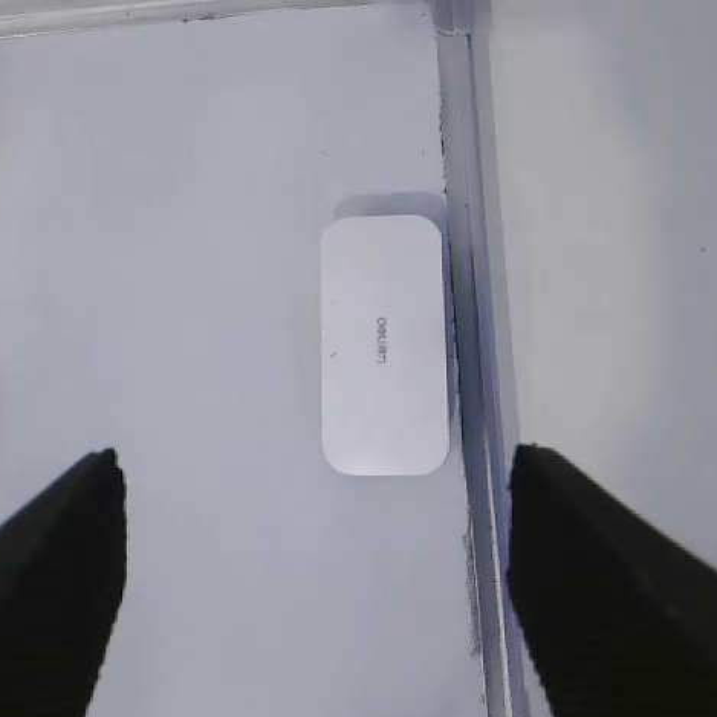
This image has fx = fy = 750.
**Question:** From the wrist camera view, how far is the board at <135, 230> from the fingertips?
**Answer:** 33.7 cm.

**Question:** Looking at the image, how far left or right of the fingertips is the eraser at <386, 344>?
**Answer:** Right 4.0 cm.

**Question:** Distance of the eraser at <386, 344> from the lens?
**Answer:** 37.7 cm.

